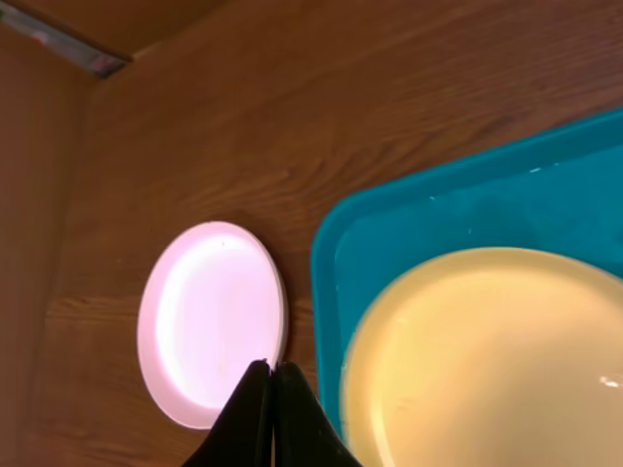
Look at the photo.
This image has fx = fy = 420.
real distance the surface at <500, 136> to the surface at <5, 47>: 28.3 in
the surface at <528, 424> or the surface at <478, 47> in front: the surface at <528, 424>
depth reading for the surface at <473, 223>: 11.2 in
lens-to-surface at <5, 47> distance: 24.2 in
less depth (the surface at <103, 92> vs the surface at <500, 136>): the surface at <500, 136>
3D distance between the surface at <103, 92> and the surface at <478, 47>: 24.0 in
distance camera to the surface at <501, 135>: 11.5 in
distance between the surface at <528, 424> and the surface at <473, 223>: 4.7 in
